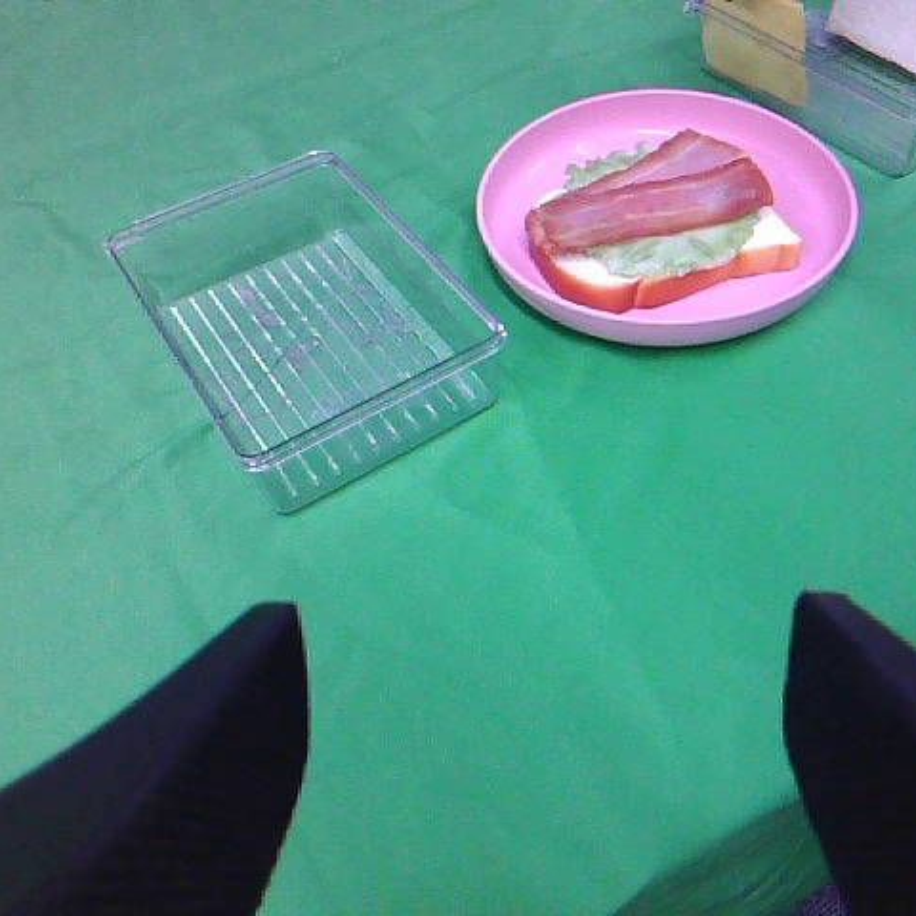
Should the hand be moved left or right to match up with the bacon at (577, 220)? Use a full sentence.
With respect to the fingers, the bacon at (577, 220) is located on the right.
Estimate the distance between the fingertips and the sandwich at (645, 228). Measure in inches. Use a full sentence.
Measured from the fingertips, the sandwich at (645, 228) is 16.4 in away.
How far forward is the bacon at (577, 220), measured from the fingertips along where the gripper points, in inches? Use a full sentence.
The along-axis distance from the fingertips to the bacon at (577, 220) works out to 16.5 in.
